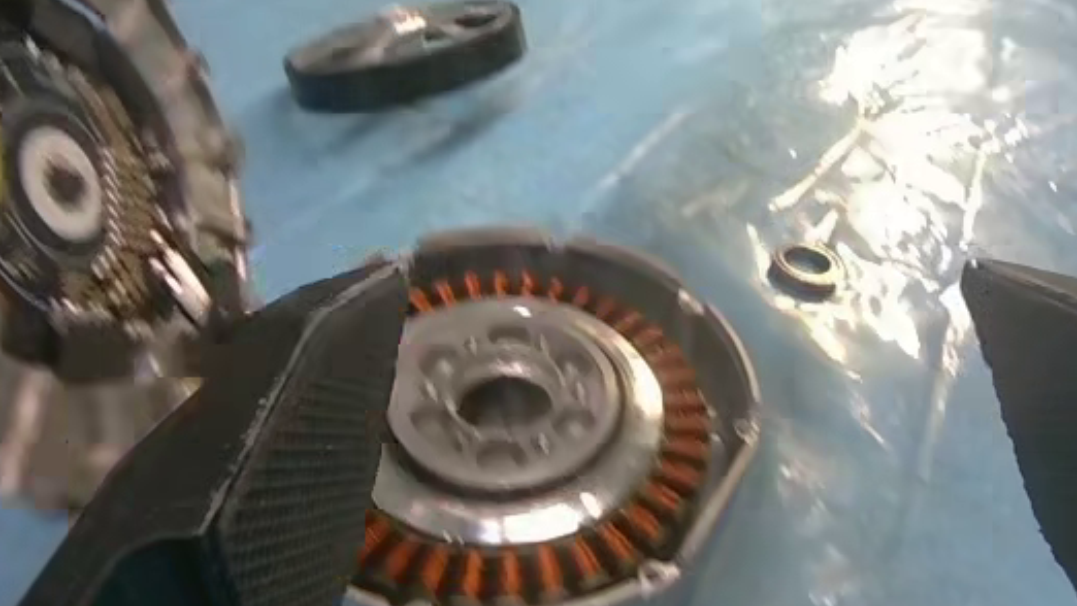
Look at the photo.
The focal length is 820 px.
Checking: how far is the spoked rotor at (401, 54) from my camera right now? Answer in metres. 0.255 metres
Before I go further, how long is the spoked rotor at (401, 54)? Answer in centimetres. 7.8 centimetres
